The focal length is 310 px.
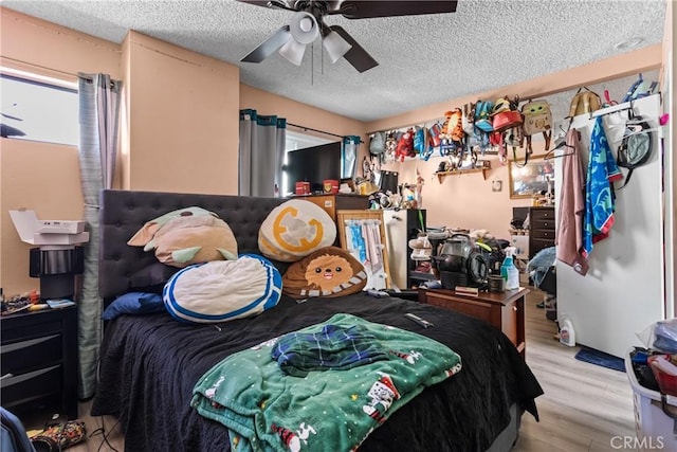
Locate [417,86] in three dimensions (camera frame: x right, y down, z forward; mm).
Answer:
(880, -1559, 3486)

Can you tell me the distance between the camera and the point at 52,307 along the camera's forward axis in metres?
1.87

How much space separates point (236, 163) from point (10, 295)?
6.17ft

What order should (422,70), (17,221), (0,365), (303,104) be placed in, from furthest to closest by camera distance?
(303,104), (422,70), (17,221), (0,365)

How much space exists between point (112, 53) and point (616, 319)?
185 inches

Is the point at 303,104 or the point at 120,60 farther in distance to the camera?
the point at 303,104

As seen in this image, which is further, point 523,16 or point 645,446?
point 523,16

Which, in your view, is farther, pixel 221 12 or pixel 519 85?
pixel 519 85

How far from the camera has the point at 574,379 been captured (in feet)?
7.52

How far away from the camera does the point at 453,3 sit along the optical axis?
1621 mm

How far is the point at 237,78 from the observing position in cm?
306

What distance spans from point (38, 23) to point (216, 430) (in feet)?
9.99

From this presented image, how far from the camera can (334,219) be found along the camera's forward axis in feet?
9.16

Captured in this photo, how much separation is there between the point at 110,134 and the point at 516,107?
3.83 m

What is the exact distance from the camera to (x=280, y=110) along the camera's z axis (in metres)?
3.75

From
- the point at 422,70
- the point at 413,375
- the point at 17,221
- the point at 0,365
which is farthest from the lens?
the point at 422,70

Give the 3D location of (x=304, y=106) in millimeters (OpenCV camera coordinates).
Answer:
(-439, -1528, 3992)

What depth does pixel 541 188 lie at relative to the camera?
5488 mm

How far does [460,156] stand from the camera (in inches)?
155

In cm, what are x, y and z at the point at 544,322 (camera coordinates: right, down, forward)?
(235, 110, 356)

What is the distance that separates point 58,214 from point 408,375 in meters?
2.65

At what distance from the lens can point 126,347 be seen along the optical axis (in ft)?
5.02

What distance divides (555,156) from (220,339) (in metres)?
3.23
